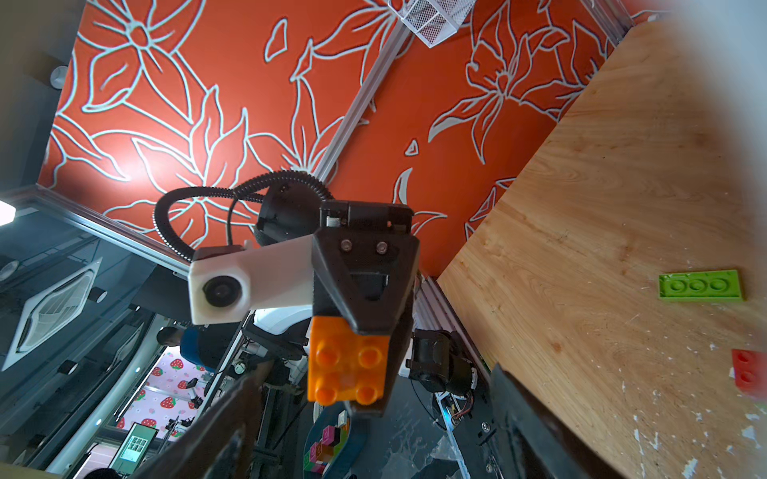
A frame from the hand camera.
(1) I need to line up with the lime green lego brick at pixel (688, 285). How far sideways in millimetres? Digits only. Use signs: + is right.
Solution: +380
(2) I need the approach-axis distance from the fingertips to the lime green lego brick at pixel (688, 285). (in millimetres) Digits only.
Solution: 206
